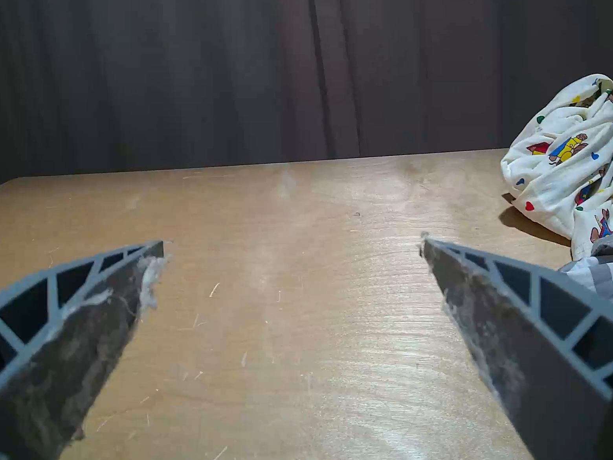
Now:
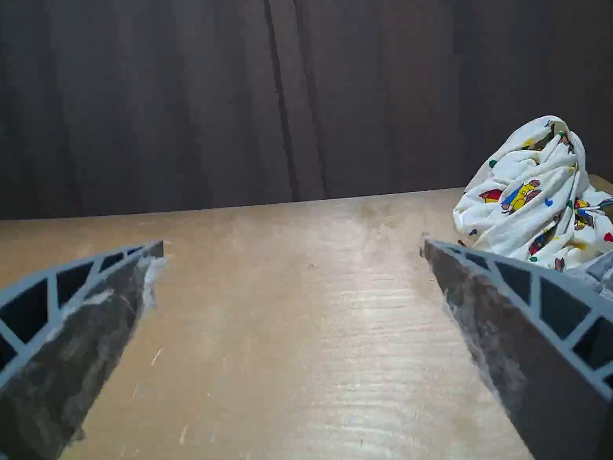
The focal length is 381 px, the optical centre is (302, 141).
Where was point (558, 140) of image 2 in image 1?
[606, 98]
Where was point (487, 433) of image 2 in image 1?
hidden
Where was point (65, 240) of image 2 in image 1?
[113, 192]
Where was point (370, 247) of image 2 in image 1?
[414, 200]
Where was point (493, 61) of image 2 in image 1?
[535, 29]
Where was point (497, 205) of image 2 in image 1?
[545, 157]
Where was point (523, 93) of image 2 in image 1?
[564, 63]
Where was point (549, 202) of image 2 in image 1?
[595, 155]
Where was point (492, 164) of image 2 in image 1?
[540, 119]
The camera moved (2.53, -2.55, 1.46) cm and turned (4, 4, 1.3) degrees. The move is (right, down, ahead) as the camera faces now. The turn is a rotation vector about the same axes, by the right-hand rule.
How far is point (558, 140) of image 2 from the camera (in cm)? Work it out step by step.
Same point in image 1: (606, 98)
Lens distortion: too large to triangulate
Depth by eye ≈ 38.0 cm
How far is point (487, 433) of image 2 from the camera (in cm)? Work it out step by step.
Same point in image 1: hidden, so can't triangulate
Depth by eye ≈ 20.0 cm
